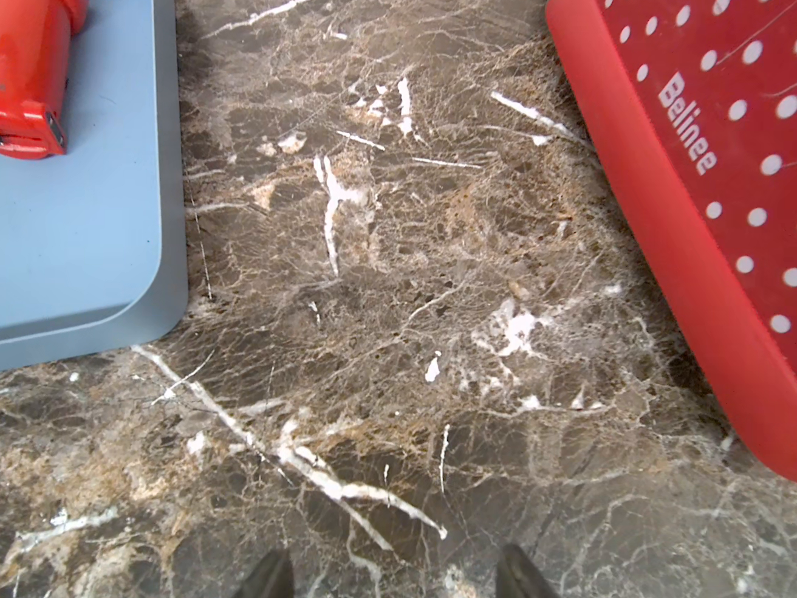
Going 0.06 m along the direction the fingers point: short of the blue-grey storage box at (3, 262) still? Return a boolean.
true
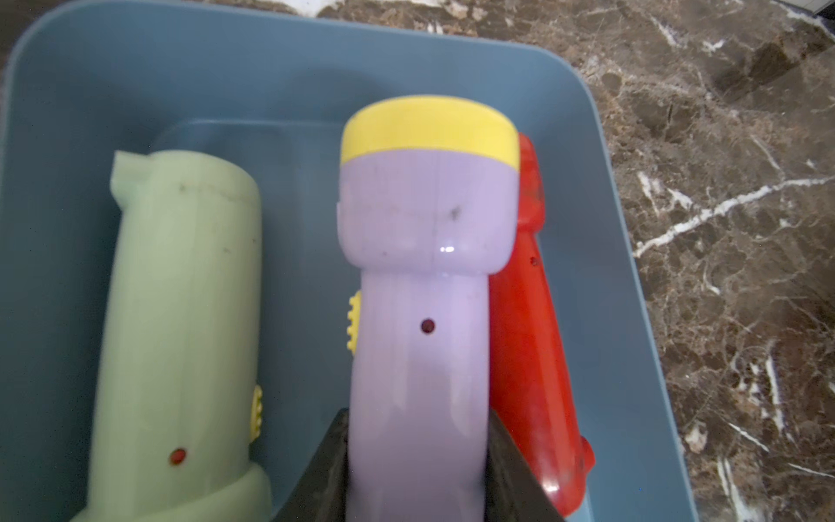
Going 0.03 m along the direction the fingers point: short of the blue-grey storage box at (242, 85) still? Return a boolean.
true
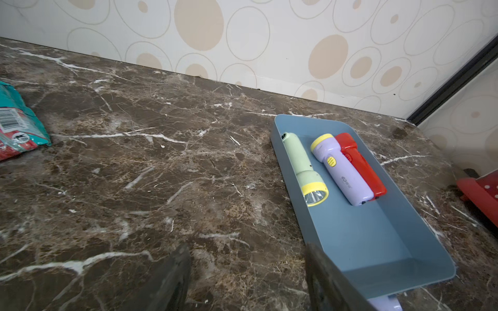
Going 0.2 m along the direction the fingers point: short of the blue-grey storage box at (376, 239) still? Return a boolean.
false
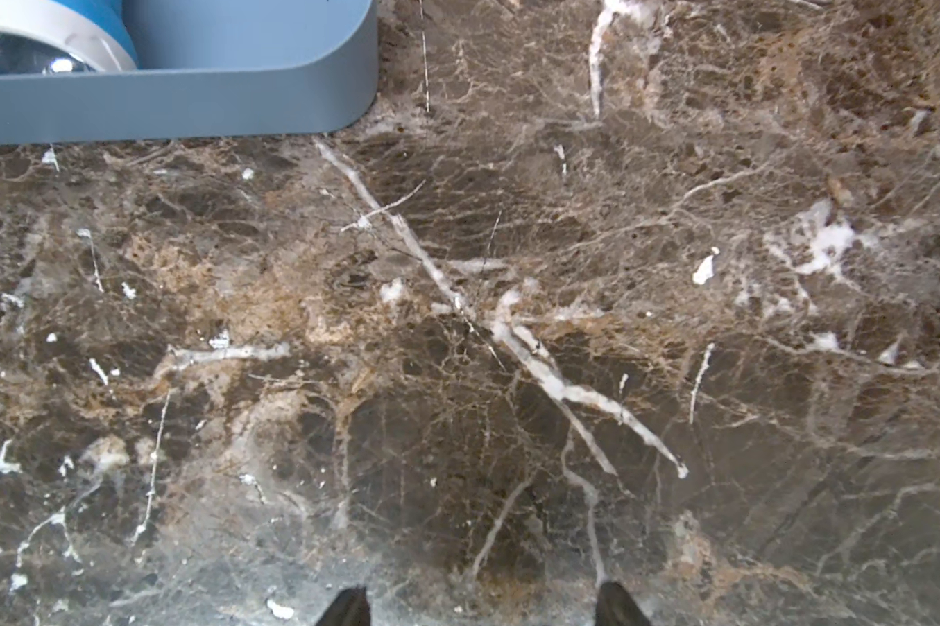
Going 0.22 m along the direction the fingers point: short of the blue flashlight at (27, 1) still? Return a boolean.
false
